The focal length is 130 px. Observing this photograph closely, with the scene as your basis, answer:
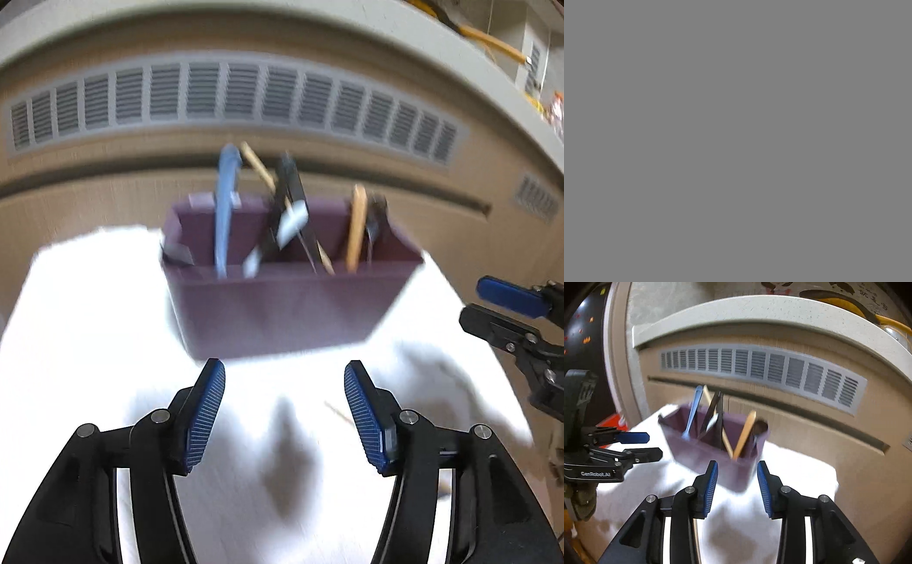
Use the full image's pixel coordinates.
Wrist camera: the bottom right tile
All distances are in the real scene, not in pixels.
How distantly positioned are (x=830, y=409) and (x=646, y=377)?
0.695 metres

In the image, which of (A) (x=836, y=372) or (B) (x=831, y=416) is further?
(B) (x=831, y=416)

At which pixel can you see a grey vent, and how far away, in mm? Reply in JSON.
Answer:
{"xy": [759, 366], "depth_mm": 252}

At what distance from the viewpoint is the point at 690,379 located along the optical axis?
1.189 ft

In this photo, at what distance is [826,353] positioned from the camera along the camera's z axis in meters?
0.172

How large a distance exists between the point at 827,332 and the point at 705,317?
24.9 centimetres

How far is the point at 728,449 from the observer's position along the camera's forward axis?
24.5 cm

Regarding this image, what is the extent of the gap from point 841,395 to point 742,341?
22.9cm

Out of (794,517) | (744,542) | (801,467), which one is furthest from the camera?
(801,467)

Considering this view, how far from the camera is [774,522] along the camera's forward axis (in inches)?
7.01

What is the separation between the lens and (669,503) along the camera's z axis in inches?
2.52

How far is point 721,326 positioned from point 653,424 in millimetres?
350

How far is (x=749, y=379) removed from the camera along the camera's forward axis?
28.0 centimetres

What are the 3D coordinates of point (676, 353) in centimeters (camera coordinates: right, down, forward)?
(-18.5, -23.2, 33.3)

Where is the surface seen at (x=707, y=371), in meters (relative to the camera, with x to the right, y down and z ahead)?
(-0.078, -0.151, 0.318)

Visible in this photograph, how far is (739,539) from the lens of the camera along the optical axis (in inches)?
6.15

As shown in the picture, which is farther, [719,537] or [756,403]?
[756,403]

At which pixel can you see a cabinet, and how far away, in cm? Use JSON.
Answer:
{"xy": [781, 416], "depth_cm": 28.8}

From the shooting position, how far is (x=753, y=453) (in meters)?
0.175
